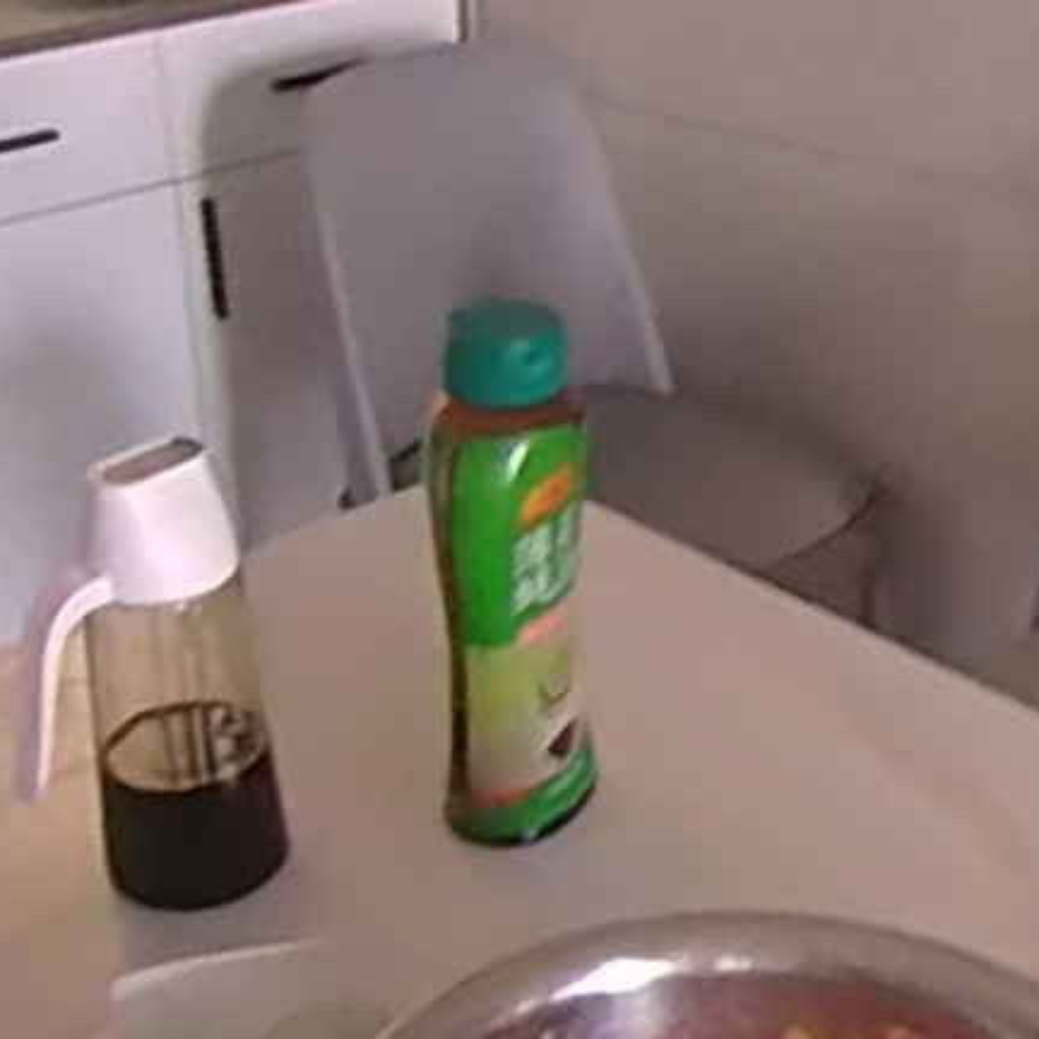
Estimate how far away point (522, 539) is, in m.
0.805
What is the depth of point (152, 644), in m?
0.774
